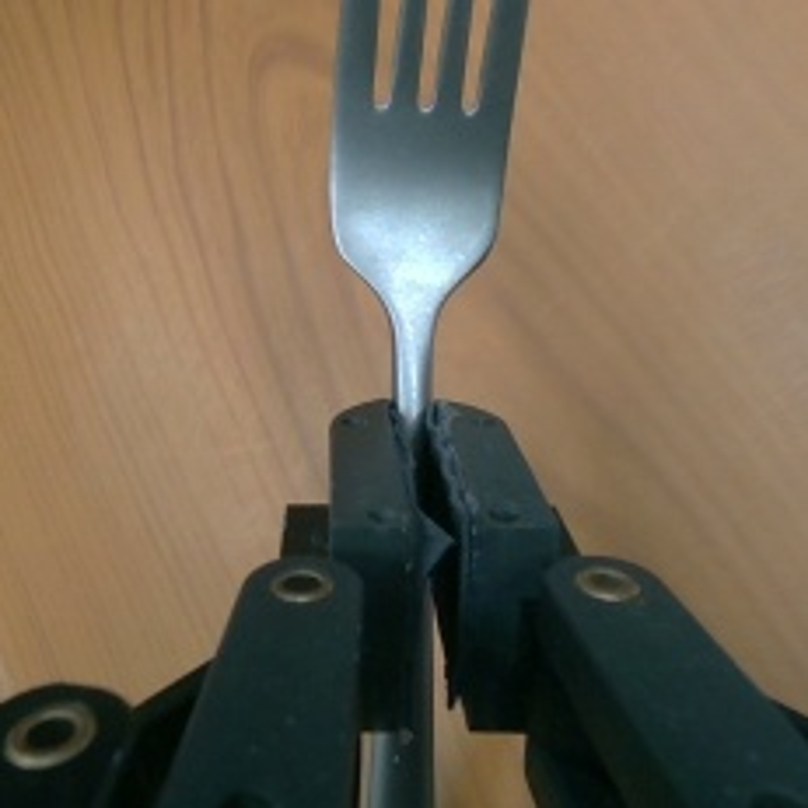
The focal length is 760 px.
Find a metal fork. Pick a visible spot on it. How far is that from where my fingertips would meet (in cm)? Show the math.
Where the fingertips would meet: at (408, 463), depth ≈ 11.2 cm
Metal fork: at (417, 155), depth ≈ 10.2 cm
Ahead = object depth - fingertip depth = 10.2 - 11.2 = -1.0 cm
Right of the fingertips ≈ 0.0 cm
Down from the fingertips ≈ -4.2 cm
Straight-line distance = sqrt(ahead^2 + right^2 + down^2) = sqrt((-1.0)^2 + 0.0^2 + (-4.2)^2) = 4.3 cm
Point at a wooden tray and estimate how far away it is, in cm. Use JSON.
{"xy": [767, 337], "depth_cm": 15.3}
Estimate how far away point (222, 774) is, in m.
0.05
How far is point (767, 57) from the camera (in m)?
0.17
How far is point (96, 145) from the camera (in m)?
0.22
